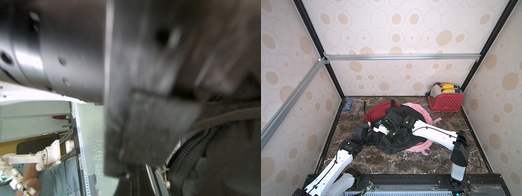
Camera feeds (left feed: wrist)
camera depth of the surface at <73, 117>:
69 cm
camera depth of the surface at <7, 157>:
69 cm
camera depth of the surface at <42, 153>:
75 cm
